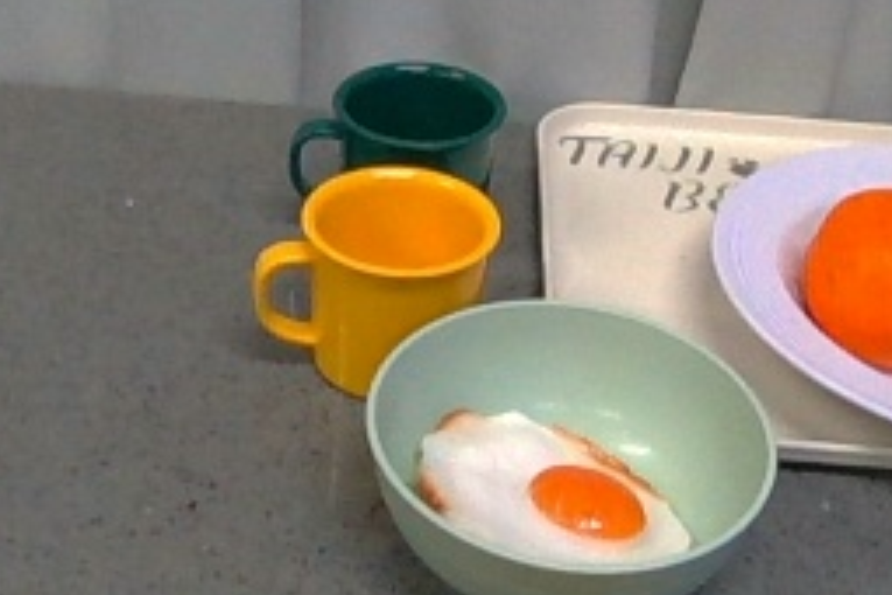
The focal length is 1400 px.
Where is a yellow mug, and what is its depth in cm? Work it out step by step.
Pixel: (393, 246)
Endpoints: (310, 344), (454, 177)
Apparent span = √((454 − 310)² + (344 − 177)²) = 221 px
True span ≈ 8.9 cm
Distance from the camera = focal length × true span ÷ apparent span = 1400 × 8.9 ÷ 221 = 56.4 cm
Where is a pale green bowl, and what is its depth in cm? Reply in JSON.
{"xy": [613, 376], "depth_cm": 51.5}
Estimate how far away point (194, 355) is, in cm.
57.9
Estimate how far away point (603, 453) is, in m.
0.506
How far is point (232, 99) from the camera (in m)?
0.776
